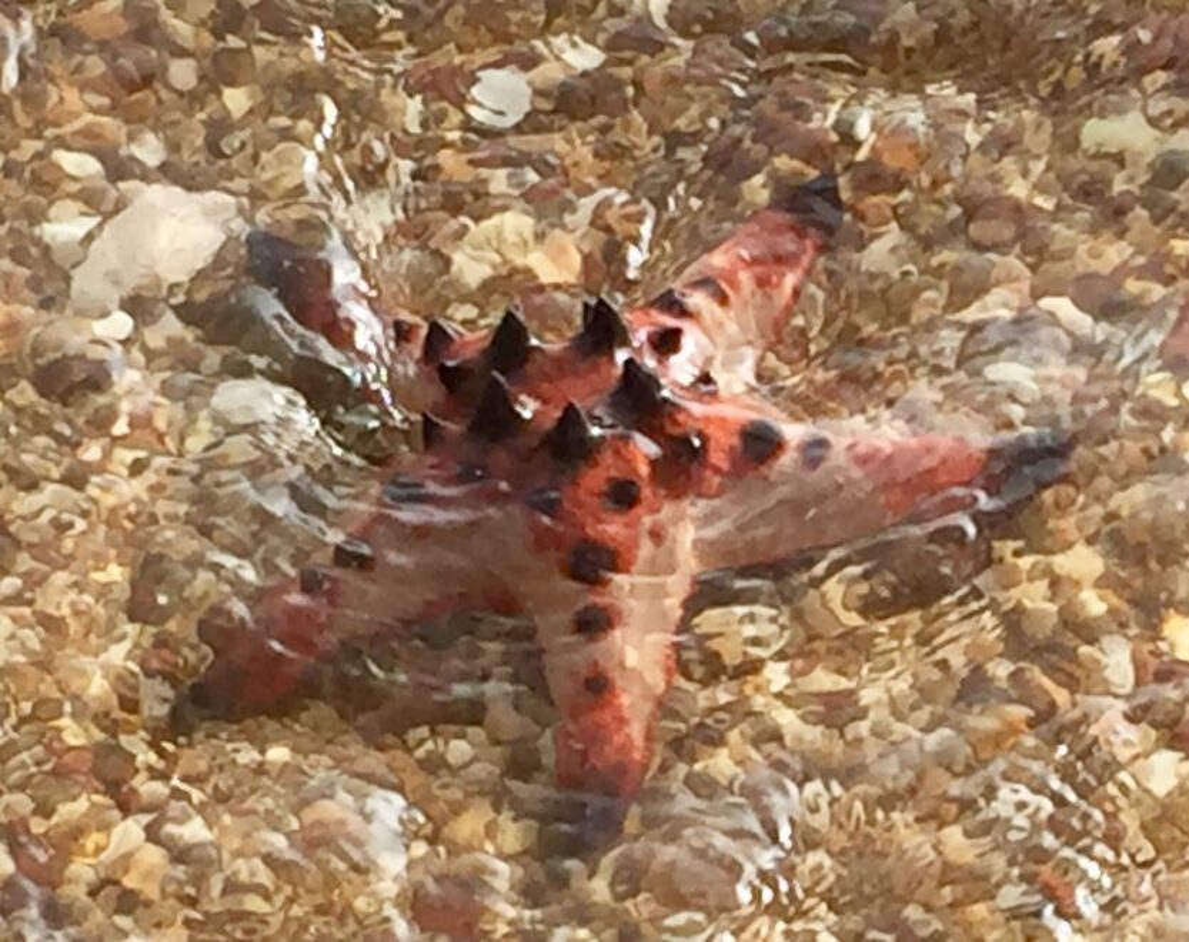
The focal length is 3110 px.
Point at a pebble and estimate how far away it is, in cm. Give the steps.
Location: (153, 246)
Edges: (70, 296), (233, 197)
Apparent span = sqrt((233 - 70)^2 + (296 - 197)^2) = 191 px
True span: about 4.3 cm
Distance from the camera = focal length * true span / apparent span = 3110 * 4.3 / 191 = 70.0 cm
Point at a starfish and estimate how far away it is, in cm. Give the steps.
Location: (607, 490)
Edges: (193, 690), (1056, 433)
Apparent span = sqrt((1056 - 193)^2 + (690 - 433)^2) = 900 px
True span: about 17.7 cm
Distance from the camera = focal length * true span / apparent span = 3110 * 17.7 / 900 = 61.2 cm
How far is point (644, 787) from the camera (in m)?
0.60
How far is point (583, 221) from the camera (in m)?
0.70
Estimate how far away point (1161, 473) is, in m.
0.64
